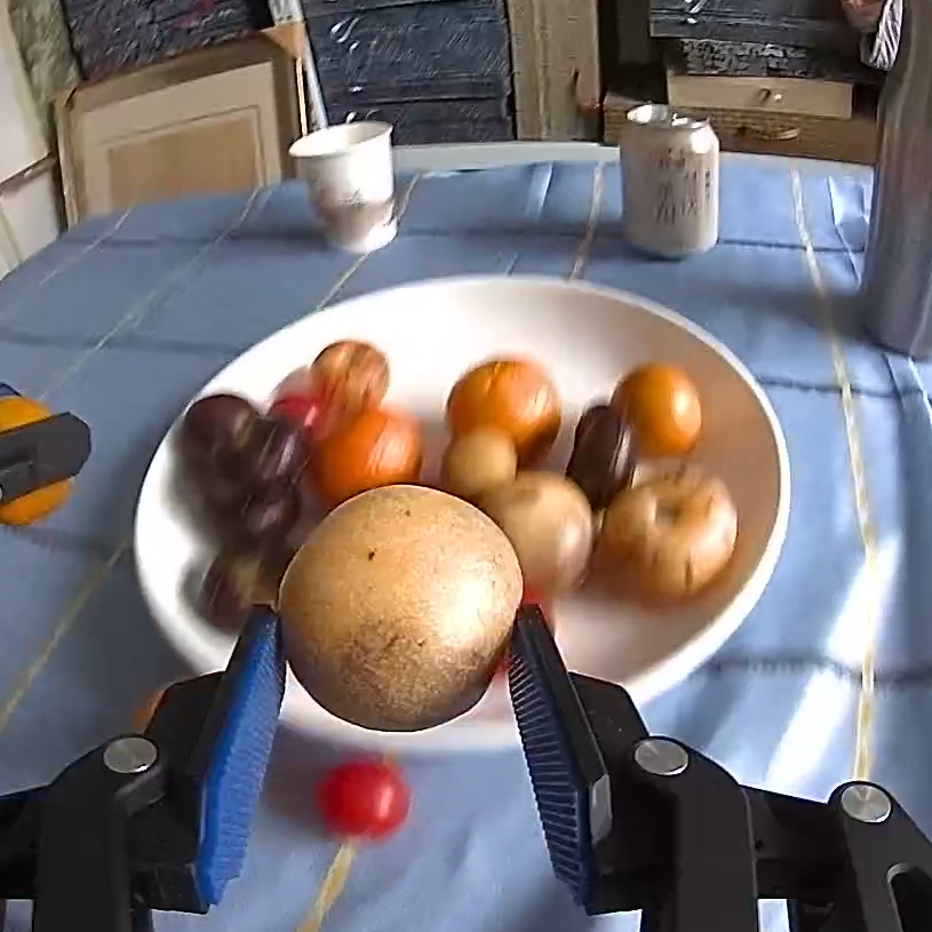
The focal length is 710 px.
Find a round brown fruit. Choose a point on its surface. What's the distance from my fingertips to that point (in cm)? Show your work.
Where the fingertips would meet: at (404, 640), depth ~ 12.9 cm
Round brown fruit: at (400, 604), depth ~ 11.0 cm
Ahead = object depth - fingertip depth = 11.0 - 12.9 = -1.9 cm
Right of the fingertips ~ -0.1 cm
Down from the fingertips ~ -1.1 cm
Distance = sqrt(ahead**2 + right**2 + down**2) = sqrt((-1.9)**2 + (-0.1)**2 + (-1.1)**2) = 2.2 cm
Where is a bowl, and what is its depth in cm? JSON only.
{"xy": [762, 488], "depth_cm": 23.1}
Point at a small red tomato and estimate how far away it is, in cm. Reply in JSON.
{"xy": [361, 798], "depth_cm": 18.4}
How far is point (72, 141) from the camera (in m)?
1.41
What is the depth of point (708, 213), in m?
0.40
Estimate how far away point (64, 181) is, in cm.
143.7
